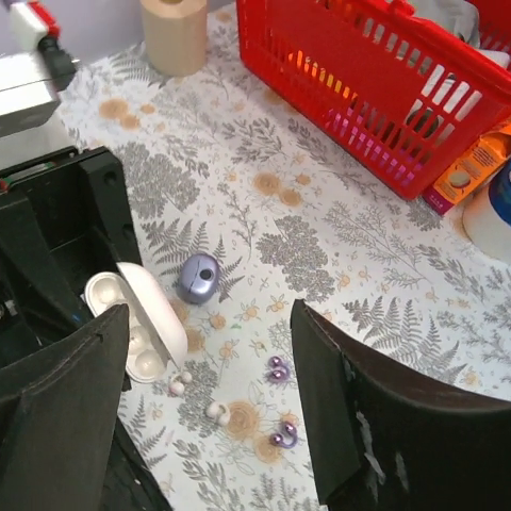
Is the charging case @ x=158, y=341 closer to the image's right edge than to its left edge?

no

Would the charging case @ x=158, y=341 sit on the left once the photo is rotated through 180 degrees?

no

